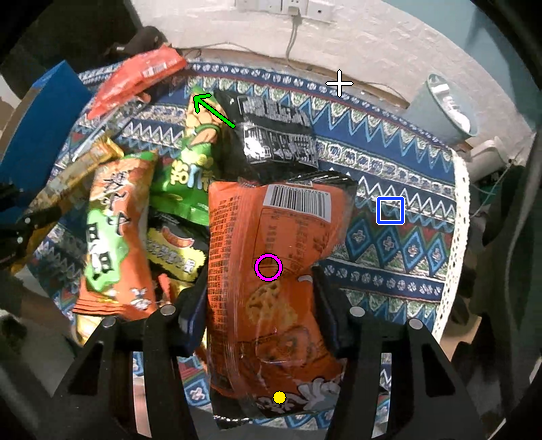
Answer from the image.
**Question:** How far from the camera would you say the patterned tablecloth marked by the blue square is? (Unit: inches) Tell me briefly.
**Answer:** That's 7.9 inches.

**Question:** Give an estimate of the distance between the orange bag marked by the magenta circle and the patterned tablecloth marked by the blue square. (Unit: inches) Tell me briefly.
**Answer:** It's about 7.2 inches.

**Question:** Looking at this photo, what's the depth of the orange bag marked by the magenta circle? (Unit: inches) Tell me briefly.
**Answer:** 3.5 inches or so.

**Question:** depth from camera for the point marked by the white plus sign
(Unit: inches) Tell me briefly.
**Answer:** It's roughly 26.2 inches from the lens.

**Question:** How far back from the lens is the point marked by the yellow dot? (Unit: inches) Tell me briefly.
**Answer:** It's about 2.5 inches away.

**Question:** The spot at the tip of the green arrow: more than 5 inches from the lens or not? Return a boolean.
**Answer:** True

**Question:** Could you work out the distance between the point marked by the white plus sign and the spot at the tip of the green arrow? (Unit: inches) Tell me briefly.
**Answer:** ~29.4 inches

